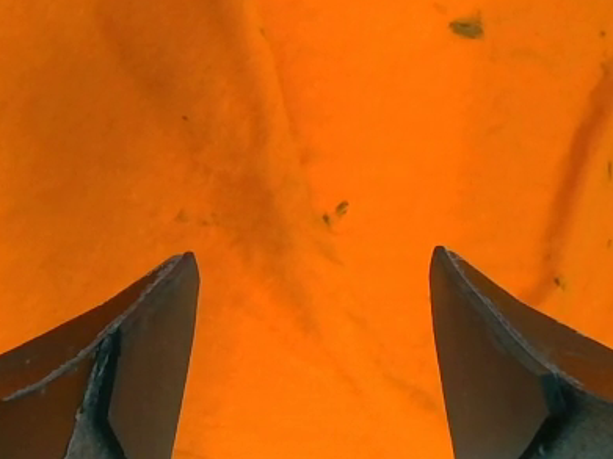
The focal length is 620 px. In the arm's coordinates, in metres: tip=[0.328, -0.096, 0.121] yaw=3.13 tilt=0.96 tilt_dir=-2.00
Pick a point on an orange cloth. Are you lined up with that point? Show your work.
Orange cloth: at (306, 49)
Spot straight below the gripper: (177, 231)
Offset right in the image ~ 0.057 m
Offset up in the image ~ 0.077 m
Image right, in the arm's axes = (cos(yaw), sin(yaw)) = (cos(3.13), sin(3.13)) = (-1.000, 0.012)
Image up, in the arm's axes = (-sin(yaw), cos(yaw)) = (-0.012, -1.000)
Move = offset right * image right + offset up * image up = 0.057 * (-1.000, 0.012) + 0.077 * (-0.012, -1.000) = (-0.058, -0.076) m
Target = tip + move = (0.328, -0.096) + (-0.058, -0.076) = (0.270, -0.172) m
Distance to move = sqrt((-0.058)**2 + (-0.076)**2) = 0.096 m
Lined up (within 0.02 m)? 0.096 >= 0.02, so no
